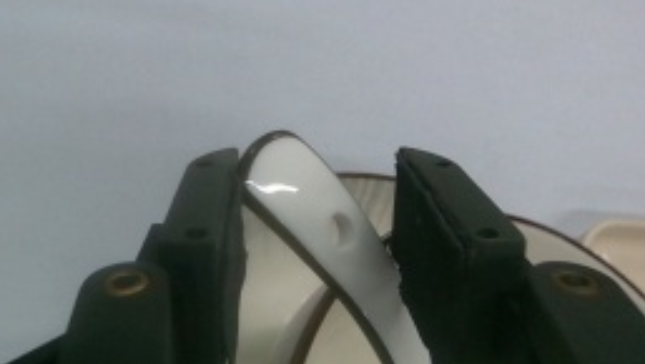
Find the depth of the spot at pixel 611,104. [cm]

31.3 centimetres, roughly.

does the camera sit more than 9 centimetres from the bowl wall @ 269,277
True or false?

true

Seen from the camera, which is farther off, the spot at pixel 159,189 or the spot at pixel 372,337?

The spot at pixel 159,189 lies farther out.

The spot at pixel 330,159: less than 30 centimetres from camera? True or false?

true

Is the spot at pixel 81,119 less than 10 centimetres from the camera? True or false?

false

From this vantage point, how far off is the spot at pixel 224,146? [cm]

It's about 19.6 centimetres away.

